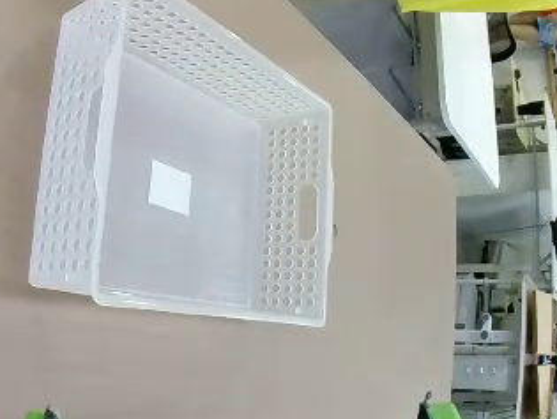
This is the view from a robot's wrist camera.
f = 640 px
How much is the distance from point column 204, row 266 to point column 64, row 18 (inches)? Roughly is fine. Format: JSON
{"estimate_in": 9}
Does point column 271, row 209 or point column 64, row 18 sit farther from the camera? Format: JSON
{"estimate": "point column 271, row 209"}
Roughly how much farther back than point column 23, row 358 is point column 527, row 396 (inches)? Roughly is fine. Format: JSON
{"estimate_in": 77}
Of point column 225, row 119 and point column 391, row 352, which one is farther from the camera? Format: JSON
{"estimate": "point column 391, row 352"}
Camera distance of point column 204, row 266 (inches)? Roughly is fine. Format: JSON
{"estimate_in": 22}
